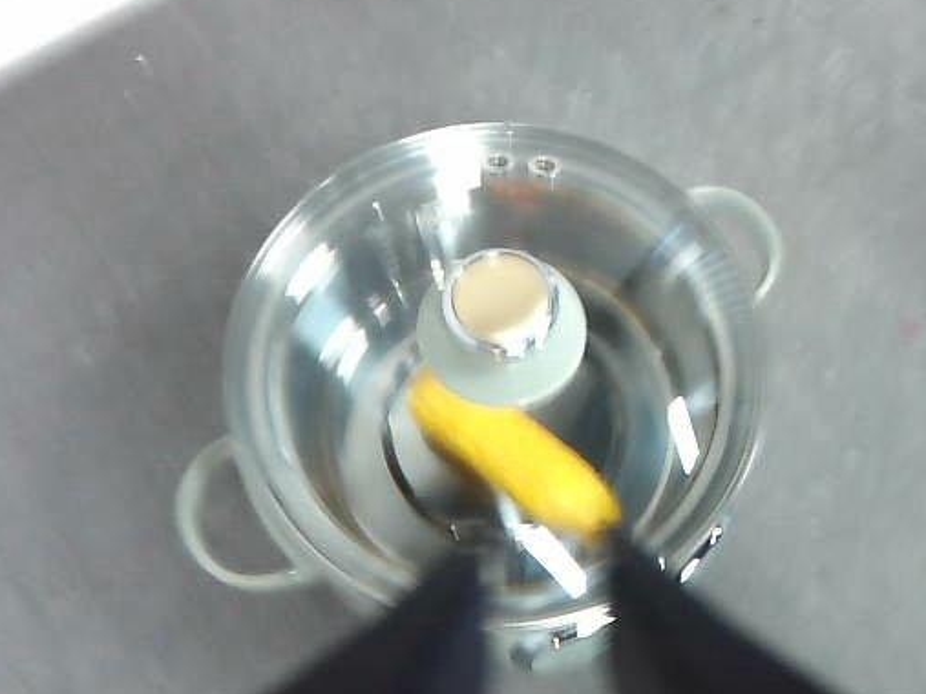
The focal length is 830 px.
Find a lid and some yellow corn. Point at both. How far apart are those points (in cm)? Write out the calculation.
Lid: at (333, 309), depth ≈ 40.6 cm
Yellow corn: at (506, 453), depth ≈ 41.2 cm
Offset across the image ≈ 11.1 cm
Depth offset = 41.2 - 40.6 = 0.6 cm
Total distance = √(offset across the image² + depth offset²) = √(11.1² + 0.6²) = 11.1 cm
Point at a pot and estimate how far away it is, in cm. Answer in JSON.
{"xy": [315, 437], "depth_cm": 39.4}
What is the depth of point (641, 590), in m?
0.10
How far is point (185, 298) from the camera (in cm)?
53.9
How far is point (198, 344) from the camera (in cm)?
52.8
